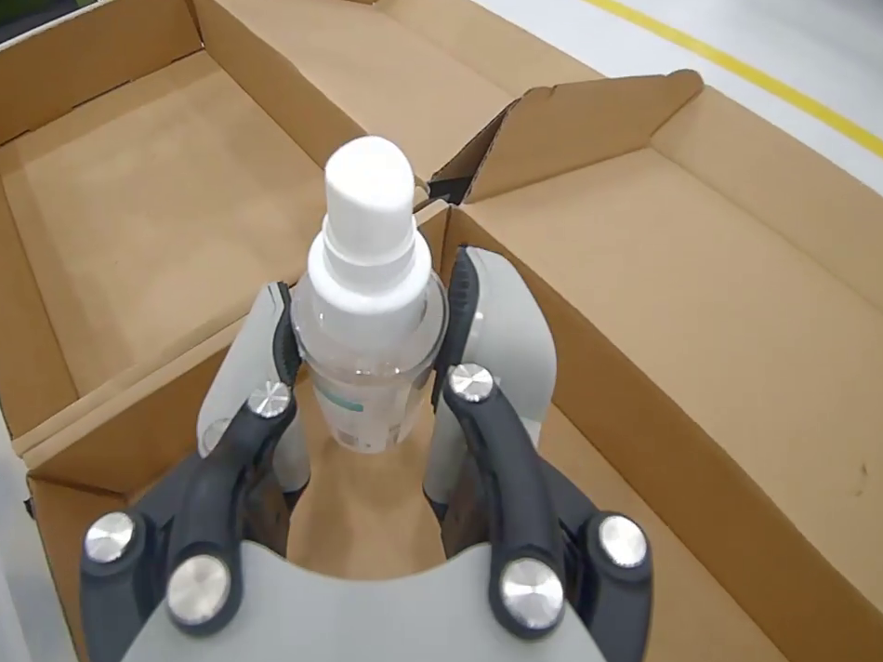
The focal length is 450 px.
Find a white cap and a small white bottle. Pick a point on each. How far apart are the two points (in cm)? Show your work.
White cap: at (369, 260), depth ≈ 8.6 cm
Small white bottle: at (369, 297), depth ≈ 9.2 cm
Gap in the image plane ≈ 0.7 cm
Depth gap = 9.2 - 8.6 = 0.6 cm
Distance = √(gap in the image plane² + depth gap²) = √(0.7² + 0.6²) = 0.9 cm
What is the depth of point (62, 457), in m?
0.171
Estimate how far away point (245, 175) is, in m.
0.325
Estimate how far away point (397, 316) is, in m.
0.095
